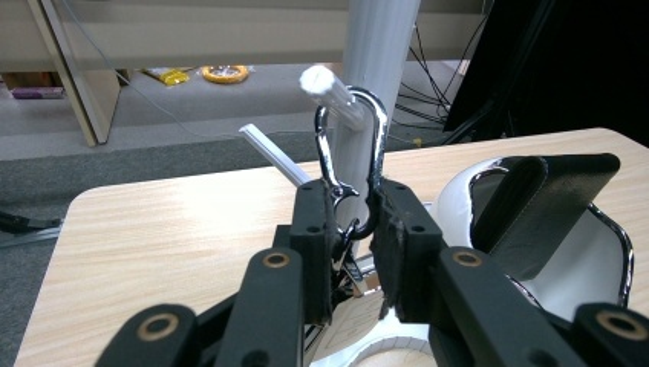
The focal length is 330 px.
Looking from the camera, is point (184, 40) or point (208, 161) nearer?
point (184, 40)

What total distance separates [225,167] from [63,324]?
1.293m

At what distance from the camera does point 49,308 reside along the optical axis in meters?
0.244

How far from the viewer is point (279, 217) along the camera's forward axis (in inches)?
13.25

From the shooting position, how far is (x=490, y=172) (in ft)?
0.755

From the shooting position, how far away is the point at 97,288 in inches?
10.20

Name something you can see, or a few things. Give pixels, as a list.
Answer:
- silver carabiner [377, 144]
- thin white rod [276, 153]
- short white peg [329, 90]

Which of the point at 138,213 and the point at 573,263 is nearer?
the point at 573,263

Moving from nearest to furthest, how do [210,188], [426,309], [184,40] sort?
[426,309]
[210,188]
[184,40]

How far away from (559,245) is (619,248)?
0.044m

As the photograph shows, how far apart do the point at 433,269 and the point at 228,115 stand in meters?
1.885

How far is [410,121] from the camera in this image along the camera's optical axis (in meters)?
1.985

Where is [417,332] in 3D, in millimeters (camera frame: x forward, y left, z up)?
(241, -68, -109)

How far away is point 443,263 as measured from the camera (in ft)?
0.224

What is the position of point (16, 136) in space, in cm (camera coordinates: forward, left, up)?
(148.5, 138.9, 21.2)

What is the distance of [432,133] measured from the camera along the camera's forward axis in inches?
75.53

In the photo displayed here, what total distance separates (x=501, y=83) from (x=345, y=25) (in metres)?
0.715

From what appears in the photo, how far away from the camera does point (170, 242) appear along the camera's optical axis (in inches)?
11.82
